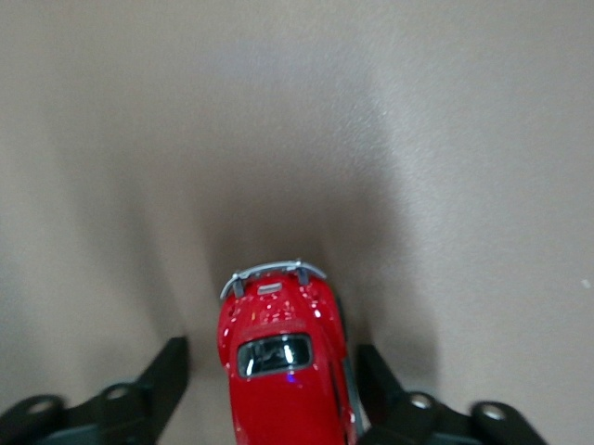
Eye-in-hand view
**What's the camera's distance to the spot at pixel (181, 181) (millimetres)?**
roughly 137 mm

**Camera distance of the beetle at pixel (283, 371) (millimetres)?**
roughly 106 mm

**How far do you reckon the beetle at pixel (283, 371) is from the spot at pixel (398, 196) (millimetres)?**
roughly 74 mm

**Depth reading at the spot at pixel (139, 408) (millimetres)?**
roughly 106 mm

